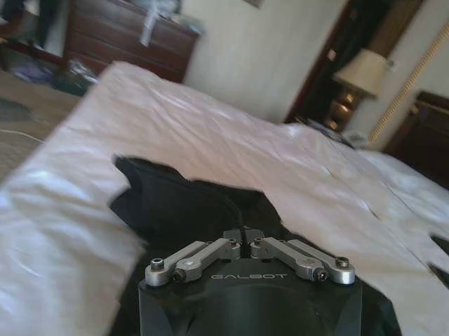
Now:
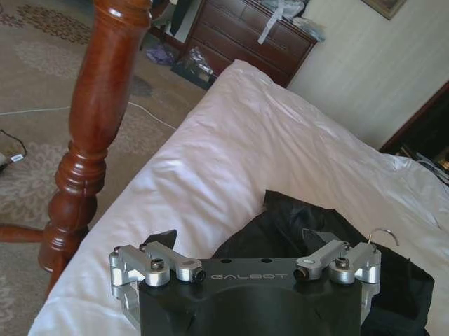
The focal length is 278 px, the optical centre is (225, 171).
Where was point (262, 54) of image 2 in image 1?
[148, 55]
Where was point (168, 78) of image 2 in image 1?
[50, 97]
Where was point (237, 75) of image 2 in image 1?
[115, 76]
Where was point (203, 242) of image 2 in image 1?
[81, 248]
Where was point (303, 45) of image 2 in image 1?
[187, 41]
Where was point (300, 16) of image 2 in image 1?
[178, 13]
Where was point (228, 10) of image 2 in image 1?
[100, 15]
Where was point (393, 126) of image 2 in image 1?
[287, 101]
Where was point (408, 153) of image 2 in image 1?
[301, 121]
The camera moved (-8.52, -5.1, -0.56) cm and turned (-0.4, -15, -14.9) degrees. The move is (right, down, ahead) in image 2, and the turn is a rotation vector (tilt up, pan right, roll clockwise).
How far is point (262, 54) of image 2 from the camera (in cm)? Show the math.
In image 1: (148, 55)
Lens distortion: small
Without the rotation = (148, 55) rotated by (0.4, 15, 14.9) degrees = (253, 49)
Shift in x = 253 - 262 = -9 px, too small to triangulate
Depth: about 283.3 cm
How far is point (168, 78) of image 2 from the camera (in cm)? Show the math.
In image 1: (50, 97)
Lens distortion: small
Without the rotation = (50, 97) rotated by (0.4, 15, 14.9) degrees = (159, 74)
Shift in x = 159 - 168 = -9 px, too small to triangulate
Depth: about 253.0 cm
